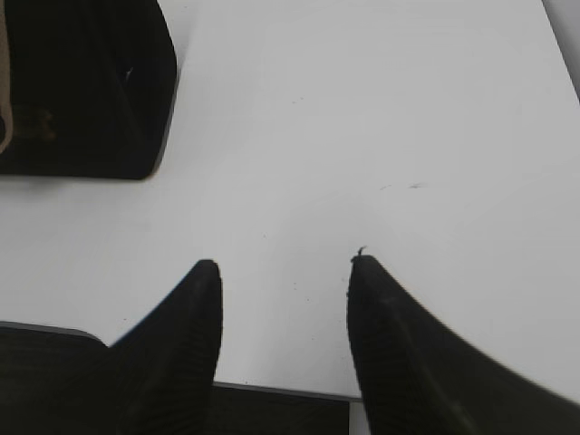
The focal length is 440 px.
Input: how far away is the bag located at (87, 91) from the camera in this shot
Output: 32.6 cm
Input: Which is at less depth: the spot at pixel (183, 398) or the spot at pixel (285, 322)?
Output: The spot at pixel (183, 398)
Input: Tell me the distance from the viewpoint to the spot at pixel (154, 278).
Output: 35.0 cm
